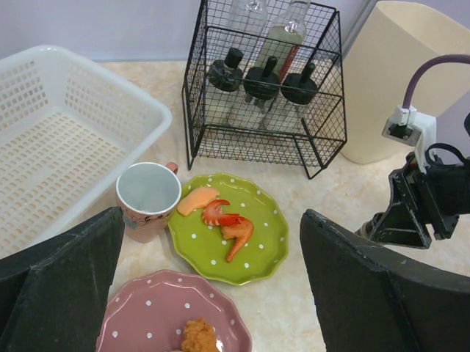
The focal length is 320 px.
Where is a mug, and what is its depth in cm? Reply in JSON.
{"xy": [147, 186], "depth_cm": 44.9}
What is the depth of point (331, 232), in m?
0.111
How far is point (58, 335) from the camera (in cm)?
8.8
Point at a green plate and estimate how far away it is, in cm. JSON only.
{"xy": [200, 245], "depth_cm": 47.2}
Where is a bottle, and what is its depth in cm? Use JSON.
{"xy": [223, 72], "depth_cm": 51.4}
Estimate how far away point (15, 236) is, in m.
0.418
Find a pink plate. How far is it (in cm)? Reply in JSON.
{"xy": [165, 298], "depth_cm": 41.1}
